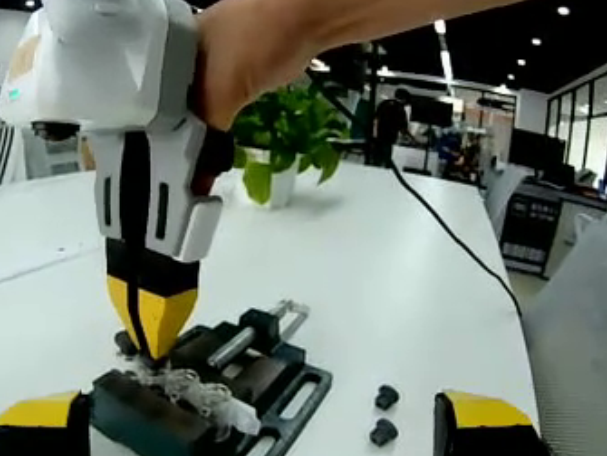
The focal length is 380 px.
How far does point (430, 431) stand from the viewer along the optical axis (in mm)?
245

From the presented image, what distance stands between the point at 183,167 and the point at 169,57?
0.159ft

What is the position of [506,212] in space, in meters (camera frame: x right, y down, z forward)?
(1.586, -0.124, 2.688)

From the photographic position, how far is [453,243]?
2.452 feet

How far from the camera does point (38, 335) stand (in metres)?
0.28

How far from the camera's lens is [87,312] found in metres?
0.34

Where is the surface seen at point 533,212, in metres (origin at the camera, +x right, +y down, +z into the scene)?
(1.786, -0.124, 2.580)

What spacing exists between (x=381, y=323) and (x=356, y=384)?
120 millimetres

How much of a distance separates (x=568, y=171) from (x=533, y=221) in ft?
2.02

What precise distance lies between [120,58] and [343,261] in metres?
0.49

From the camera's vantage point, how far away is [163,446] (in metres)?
0.17

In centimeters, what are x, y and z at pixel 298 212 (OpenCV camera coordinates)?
(-1.2, -3.4, 83.7)

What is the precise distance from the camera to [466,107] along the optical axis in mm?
5732

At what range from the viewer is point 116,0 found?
0.342ft

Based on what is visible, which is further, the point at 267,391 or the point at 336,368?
the point at 336,368

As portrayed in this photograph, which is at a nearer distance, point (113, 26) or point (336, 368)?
point (113, 26)

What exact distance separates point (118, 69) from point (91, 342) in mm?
266

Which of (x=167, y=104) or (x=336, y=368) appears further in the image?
(x=336, y=368)

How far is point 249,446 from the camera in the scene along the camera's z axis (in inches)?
8.52

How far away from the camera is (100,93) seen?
0.389 feet

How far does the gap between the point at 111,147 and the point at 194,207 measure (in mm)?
64

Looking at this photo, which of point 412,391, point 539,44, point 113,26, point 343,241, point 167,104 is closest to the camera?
point 113,26

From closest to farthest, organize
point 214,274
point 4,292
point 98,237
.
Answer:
point 4,292, point 214,274, point 98,237
